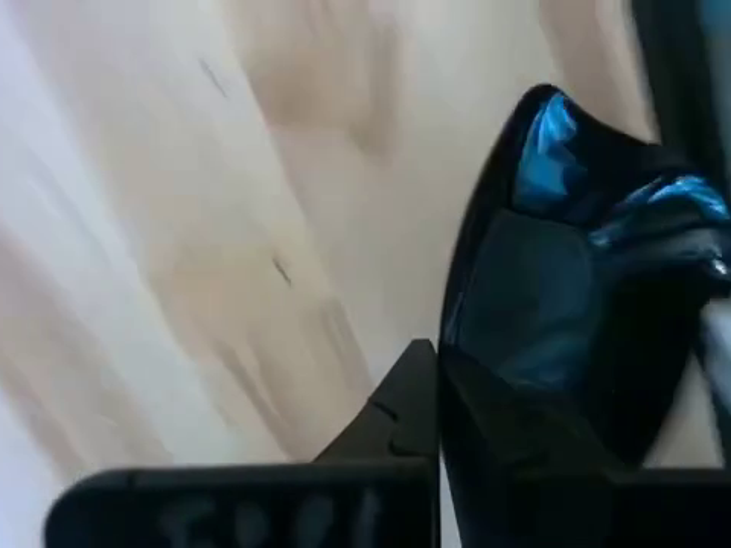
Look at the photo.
the point at (162, 189) to the mini shaped plate at (561, 289) straight line: 10.6 centimetres.
the point at (576, 61) distance from the point at (309, 104): 7.1 centimetres.
estimated depth of the point at (389, 146): 12.8 centimetres.
true distance the point at (597, 282) to the point at (121, 375): 13.2 centimetres.
the mini shaped plate at (561, 289) depth from viewpoint: 12.9 centimetres.
direct distance the point at (626, 46)–the point at (389, 146): 6.9 centimetres.
distance camera to the point at (626, 46): 12.7 centimetres.
